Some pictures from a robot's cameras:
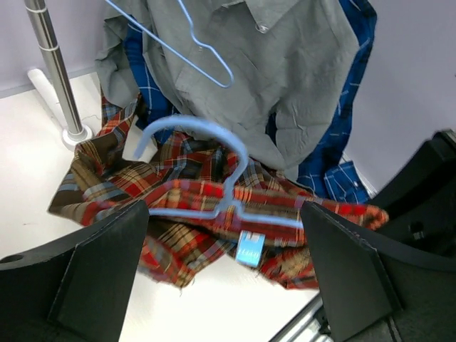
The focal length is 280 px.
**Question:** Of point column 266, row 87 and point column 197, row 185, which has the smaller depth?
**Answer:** point column 197, row 185

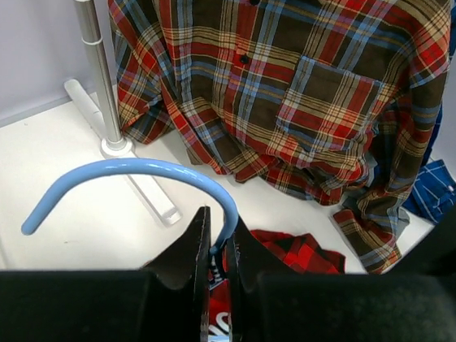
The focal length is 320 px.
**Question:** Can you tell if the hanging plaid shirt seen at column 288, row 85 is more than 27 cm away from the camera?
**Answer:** yes

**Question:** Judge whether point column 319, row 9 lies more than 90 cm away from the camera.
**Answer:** no

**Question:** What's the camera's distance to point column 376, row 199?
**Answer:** around 53 cm

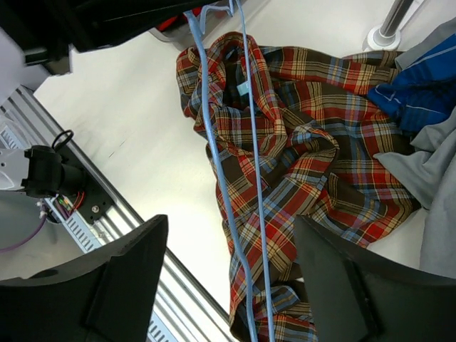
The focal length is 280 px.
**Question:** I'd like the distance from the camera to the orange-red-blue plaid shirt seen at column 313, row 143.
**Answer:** around 44 cm

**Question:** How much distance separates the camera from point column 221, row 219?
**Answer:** around 52 cm

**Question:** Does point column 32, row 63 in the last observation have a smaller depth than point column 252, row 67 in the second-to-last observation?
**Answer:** yes

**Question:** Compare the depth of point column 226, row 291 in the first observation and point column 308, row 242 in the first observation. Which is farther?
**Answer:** point column 226, row 291 in the first observation

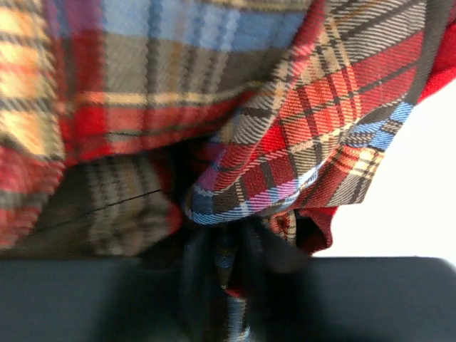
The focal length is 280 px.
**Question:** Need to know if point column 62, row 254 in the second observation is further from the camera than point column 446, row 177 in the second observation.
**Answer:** no

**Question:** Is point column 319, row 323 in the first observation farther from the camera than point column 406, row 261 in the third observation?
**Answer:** yes

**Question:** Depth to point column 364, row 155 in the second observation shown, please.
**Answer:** around 49 cm

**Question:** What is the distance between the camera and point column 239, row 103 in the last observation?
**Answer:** around 8 cm

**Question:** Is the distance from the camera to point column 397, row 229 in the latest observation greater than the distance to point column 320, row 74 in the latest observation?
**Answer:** yes

